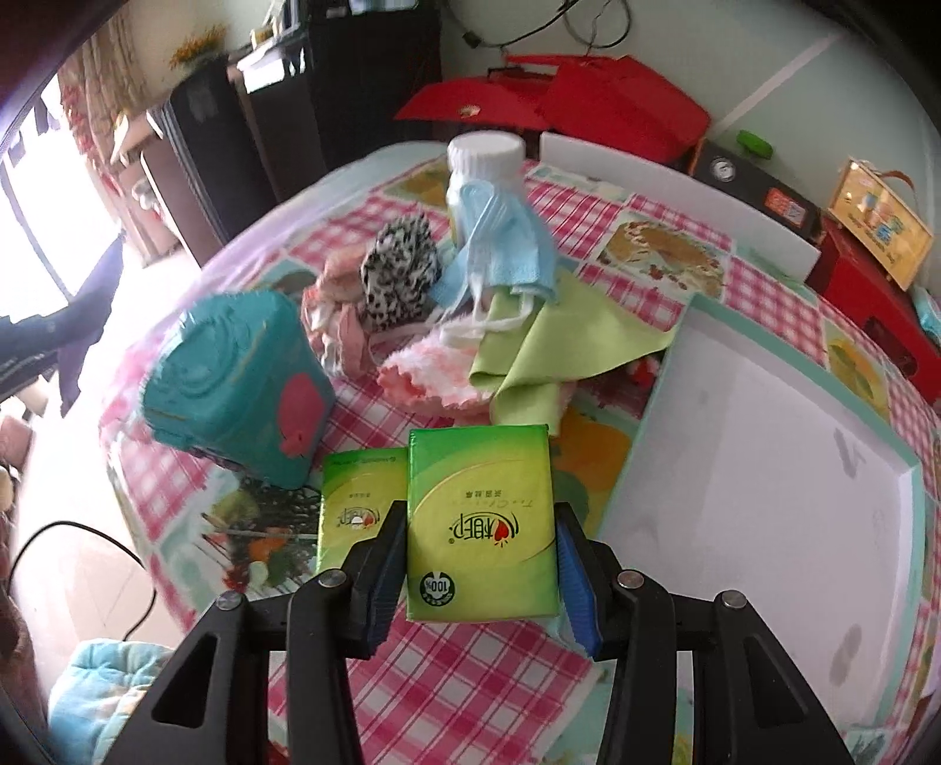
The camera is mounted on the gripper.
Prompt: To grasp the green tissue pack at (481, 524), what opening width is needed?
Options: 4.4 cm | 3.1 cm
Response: 4.4 cm

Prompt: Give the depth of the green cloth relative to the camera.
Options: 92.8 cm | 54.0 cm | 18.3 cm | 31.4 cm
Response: 18.3 cm

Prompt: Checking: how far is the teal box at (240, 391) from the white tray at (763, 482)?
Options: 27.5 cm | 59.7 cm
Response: 27.5 cm

